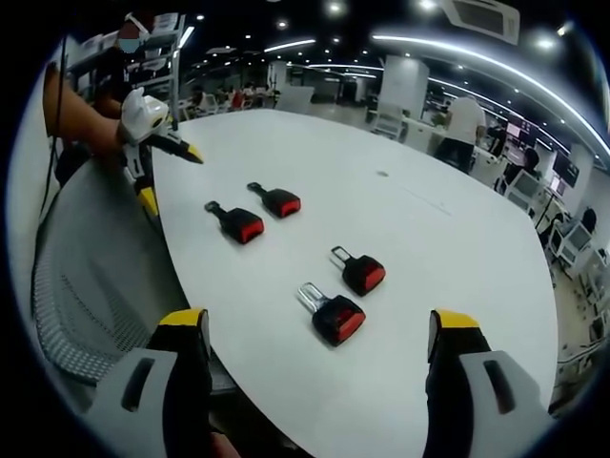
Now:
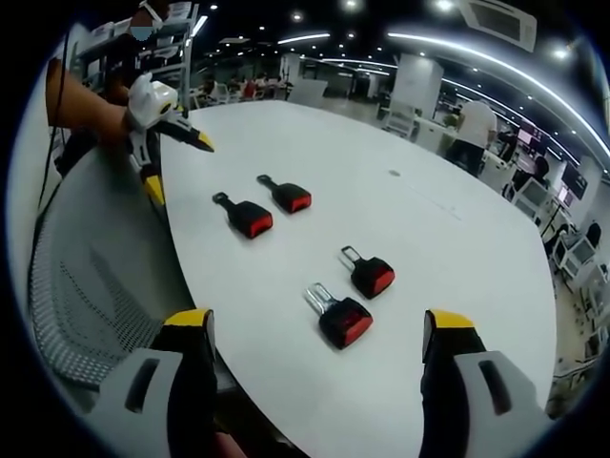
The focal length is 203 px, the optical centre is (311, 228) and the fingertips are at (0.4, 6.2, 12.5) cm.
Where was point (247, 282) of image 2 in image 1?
[241, 286]
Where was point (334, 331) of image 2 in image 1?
[327, 328]
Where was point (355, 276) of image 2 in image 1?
[346, 274]
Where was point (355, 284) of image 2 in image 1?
[347, 282]
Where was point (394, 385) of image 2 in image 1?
[392, 380]
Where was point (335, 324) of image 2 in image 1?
[328, 321]
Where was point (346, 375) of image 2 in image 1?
[342, 372]
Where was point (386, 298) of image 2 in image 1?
[378, 294]
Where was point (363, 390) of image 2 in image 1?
[360, 386]
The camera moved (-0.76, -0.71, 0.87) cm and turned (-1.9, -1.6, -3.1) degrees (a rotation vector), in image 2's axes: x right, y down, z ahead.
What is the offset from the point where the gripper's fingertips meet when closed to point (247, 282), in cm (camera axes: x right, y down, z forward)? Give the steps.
Match in image 1: (241, 286)
Lens distortion: small
Without the rotation = (241, 286) rotated by (1.9, 1.6, 3.1) degrees = (245, 275)
Parallax in y = 275 - 282 = -7 px, too small to triangulate
Estimated depth ≈ 25.7 cm
Right of the camera ≈ -8.7 cm
Down from the camera ≈ 7.4 cm
From the fingertips = (right, down, depth) - fingertips = (-8.7, 7.4, 25.7) - (0.4, 6.2, 12.5) = (-9.1, 1.2, 13.2) cm
Would the fingertips close on that exact spot? no
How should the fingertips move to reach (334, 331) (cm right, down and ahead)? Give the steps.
Match in image 1: (327, 328)
Lens distortion: too large to triangulate
Estimated depth ≈ 20.0 cm
Right of the camera ≈ 2.5 cm
Down from the camera ≈ 11.3 cm
From the fingertips = (right, down, depth) - fingertips = (2.5, 11.3, 20.0) - (0.4, 6.2, 12.5) = (2.1, 5.1, 7.5) cm
Would the fingertips close on that exact spot? no
